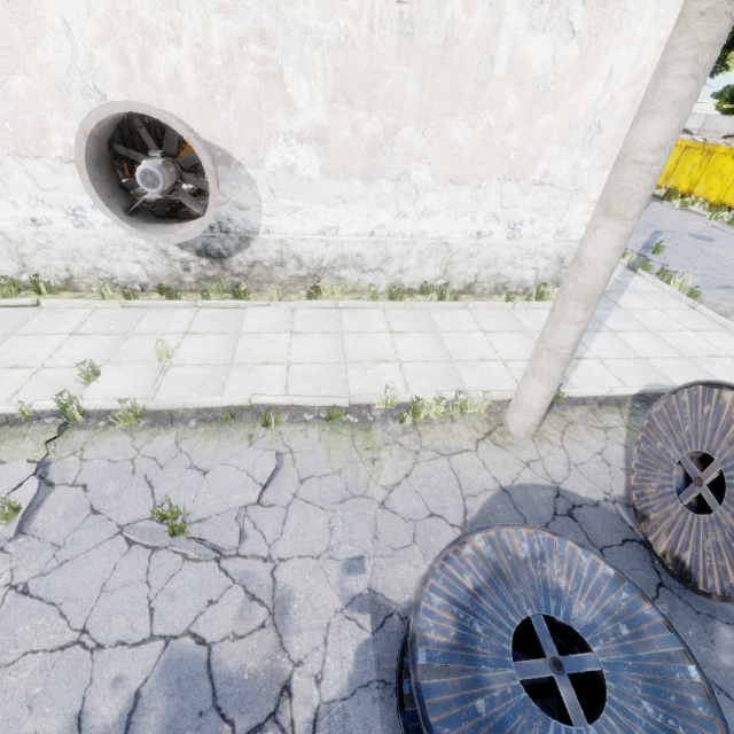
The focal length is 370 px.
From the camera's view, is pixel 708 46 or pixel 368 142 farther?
pixel 368 142

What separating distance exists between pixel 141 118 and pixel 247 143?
14585mm

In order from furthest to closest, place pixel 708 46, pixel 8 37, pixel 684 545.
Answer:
pixel 8 37 → pixel 684 545 → pixel 708 46

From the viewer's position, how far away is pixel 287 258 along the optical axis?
809 centimetres

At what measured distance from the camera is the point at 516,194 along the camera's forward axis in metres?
7.78

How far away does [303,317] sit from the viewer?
7.80 metres

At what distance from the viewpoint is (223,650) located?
10.6 feet

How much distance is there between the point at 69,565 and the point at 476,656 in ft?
12.9

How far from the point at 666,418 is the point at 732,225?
18663 millimetres

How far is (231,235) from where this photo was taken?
767 cm

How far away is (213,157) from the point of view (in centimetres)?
679

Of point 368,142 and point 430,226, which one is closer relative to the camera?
point 368,142

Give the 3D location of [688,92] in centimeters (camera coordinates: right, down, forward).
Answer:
(262, -224, 299)

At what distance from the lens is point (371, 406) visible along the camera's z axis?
228 inches

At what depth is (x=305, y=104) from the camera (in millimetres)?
6449

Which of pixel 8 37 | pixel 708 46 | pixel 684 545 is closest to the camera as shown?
pixel 708 46

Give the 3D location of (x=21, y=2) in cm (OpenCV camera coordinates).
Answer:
(-504, -531, 535)

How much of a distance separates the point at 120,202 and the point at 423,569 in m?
8.04

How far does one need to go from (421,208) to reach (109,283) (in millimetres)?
6945

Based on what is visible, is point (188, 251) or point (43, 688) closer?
point (43, 688)

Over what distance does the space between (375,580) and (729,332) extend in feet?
32.8

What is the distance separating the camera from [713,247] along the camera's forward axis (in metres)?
13.6

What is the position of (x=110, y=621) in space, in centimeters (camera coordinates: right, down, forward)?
(-234, 232, 335)
